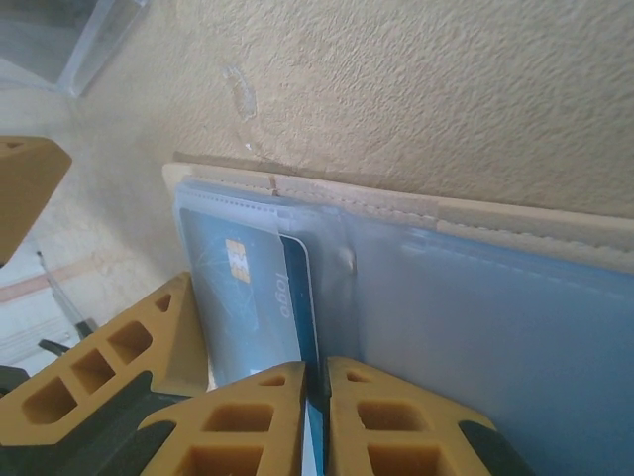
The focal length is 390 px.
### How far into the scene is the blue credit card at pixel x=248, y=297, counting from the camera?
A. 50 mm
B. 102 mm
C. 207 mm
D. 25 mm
B.

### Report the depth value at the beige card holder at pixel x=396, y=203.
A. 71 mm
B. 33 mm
A.

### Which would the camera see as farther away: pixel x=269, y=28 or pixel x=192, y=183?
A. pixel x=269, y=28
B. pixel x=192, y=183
B.

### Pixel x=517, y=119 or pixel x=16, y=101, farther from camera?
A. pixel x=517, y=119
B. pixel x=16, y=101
B.

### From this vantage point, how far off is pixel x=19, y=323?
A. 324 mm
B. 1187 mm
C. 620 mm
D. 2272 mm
C.

